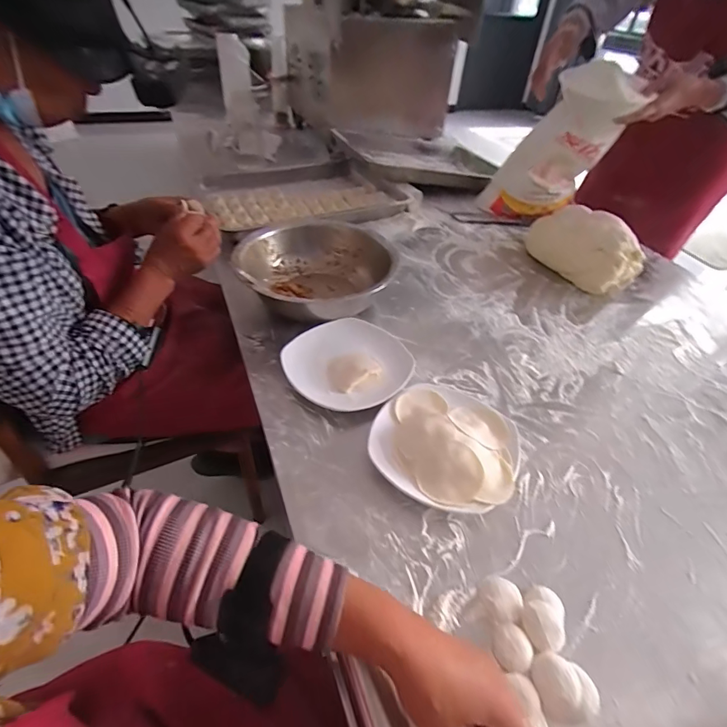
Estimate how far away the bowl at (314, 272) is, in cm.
74.0
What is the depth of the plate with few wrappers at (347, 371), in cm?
63.4
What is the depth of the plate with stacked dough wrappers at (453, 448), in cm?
53.0
